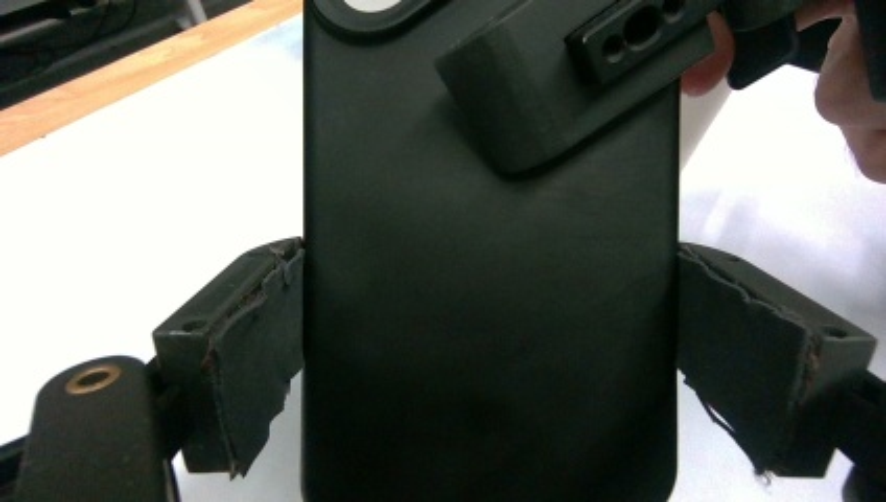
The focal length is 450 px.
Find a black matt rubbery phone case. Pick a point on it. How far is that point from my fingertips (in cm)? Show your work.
Where the fingertips would meet: pixel (484, 277), depth ≈ 11.2 cm
Black matt rubbery phone case: pixel (490, 293), depth ≈ 8.3 cm
Ahead = object depth − fingertip depth = 8.3 − 11.2 = -2.9 cm
Right of the fingertips ≈ -0.2 cm
Down from the fingertips ≈ 0.1 cm
Straight-line distance = √(ahead² + right² + down²) = √((-2.9)² + (-0.2)² + 0.1²) = 2.9 cm
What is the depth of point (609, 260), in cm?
8.3
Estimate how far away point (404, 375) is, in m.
0.082
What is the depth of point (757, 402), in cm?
7.0
